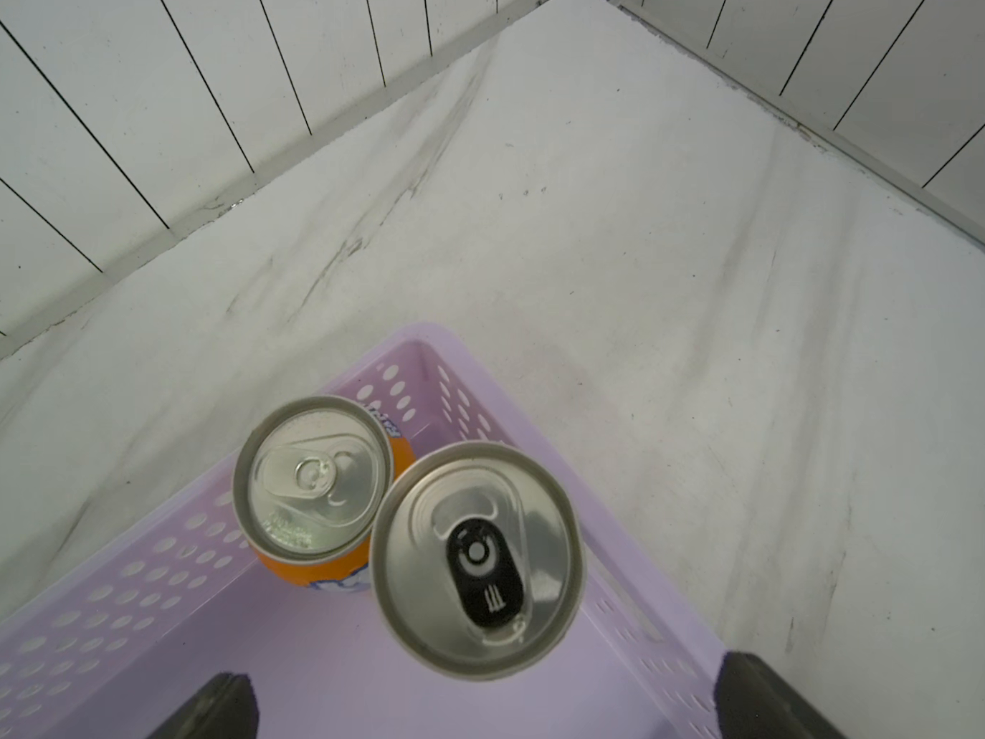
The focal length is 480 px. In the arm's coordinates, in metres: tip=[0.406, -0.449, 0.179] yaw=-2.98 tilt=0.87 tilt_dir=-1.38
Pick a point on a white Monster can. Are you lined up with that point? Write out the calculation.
White Monster can: at (479, 557)
Going straight down, the gripper lands at: (458, 682)
Gap right in the picture ~ 0.005 m
Gap up in the picture ~ 0.026 m
Picture right, in the arm's axes = (cos(yaw), sin(yaw)) = (cos(-2.98), sin(-2.98)) = (-0.987, -0.161)
Picture up, in the arm's axes = (-sin(yaw), cos(yaw)) = (0.161, -0.987)
Move = gap right * picture right + gap up * picture up = 0.005 * (-0.987, -0.161) + 0.026 * (0.161, -0.987) = (-0.001, -0.026) m
New position = tip + move = (0.406, -0.449) + (-0.001, -0.026) = (0.405, -0.475) m
Distance to move = sqrt((-0.001)**2 + (-0.026)**2) = 0.026 m
Lined up (within 0.02 m)? 0.026 >= 0.02, so no
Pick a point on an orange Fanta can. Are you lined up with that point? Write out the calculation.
Orange Fanta can: at (312, 479)
Going straight down, the gripper lands at: (458, 682)
Gap right in the picture ~ -0.048 m
Gap up in the picture ~ 0.052 m
Picture right, in the arm's axes = (cos(yaw), sin(yaw)) = (cos(-2.98), sin(-2.98)) = (-0.987, -0.161)
Picture up, in the arm's axes = (-sin(yaw), cos(yaw)) = (0.161, -0.987)
Move = gap right * picture right + gap up * picture up = -0.048 * (-0.987, -0.161) + 0.052 * (0.161, -0.987) = (0.056, -0.044) m
New position = tip + move = (0.406, -0.449) + (0.056, -0.044) = (0.462, -0.493) m
Distance to move = sqrt(0.056**2 + (-0.044)**2) = 0.071 m
Lined up (within 0.02 m)? 0.071 >= 0.02, so no
